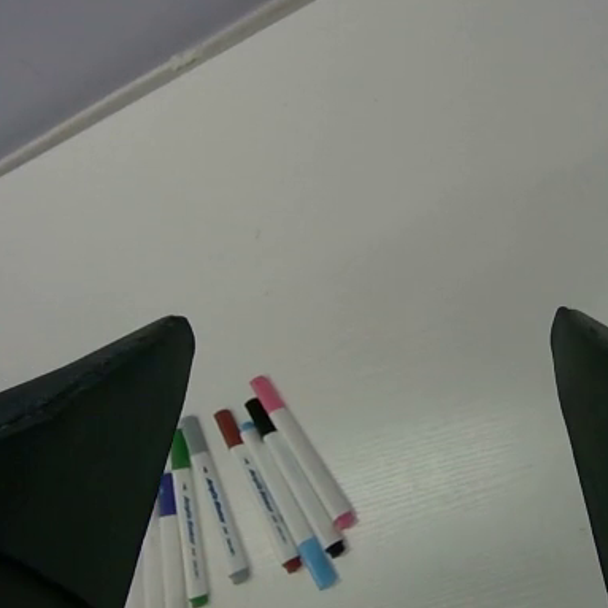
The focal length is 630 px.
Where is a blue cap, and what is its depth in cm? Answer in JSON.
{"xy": [319, 565], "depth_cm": 39.7}
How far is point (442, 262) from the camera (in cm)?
43.1
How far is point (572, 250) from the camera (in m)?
0.40
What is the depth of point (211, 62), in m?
0.58
